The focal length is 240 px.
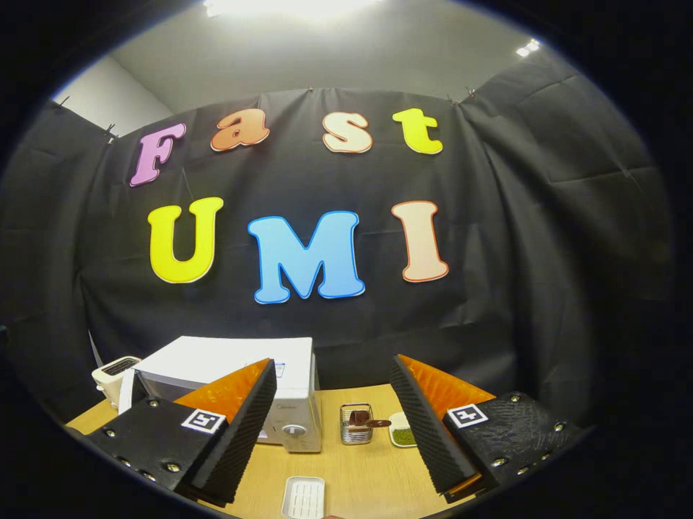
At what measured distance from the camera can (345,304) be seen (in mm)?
707

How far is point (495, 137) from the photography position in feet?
2.205

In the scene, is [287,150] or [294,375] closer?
[294,375]

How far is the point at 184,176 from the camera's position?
61.9cm

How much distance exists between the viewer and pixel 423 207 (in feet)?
2.490

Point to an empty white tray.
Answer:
[304, 497]

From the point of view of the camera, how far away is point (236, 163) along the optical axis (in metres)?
0.654

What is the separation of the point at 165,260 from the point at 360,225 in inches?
26.30

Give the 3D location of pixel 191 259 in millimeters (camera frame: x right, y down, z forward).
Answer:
(-485, -2, 607)

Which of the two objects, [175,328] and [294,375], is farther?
[175,328]

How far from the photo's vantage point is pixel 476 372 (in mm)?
696

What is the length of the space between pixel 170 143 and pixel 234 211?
49.8 cm

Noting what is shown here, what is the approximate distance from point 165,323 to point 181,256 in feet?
0.921

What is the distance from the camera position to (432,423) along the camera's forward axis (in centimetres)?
6.6

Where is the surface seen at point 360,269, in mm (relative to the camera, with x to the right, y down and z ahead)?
(45, 37, 722)

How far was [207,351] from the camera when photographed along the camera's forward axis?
45.3 centimetres

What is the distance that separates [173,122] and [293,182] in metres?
0.699
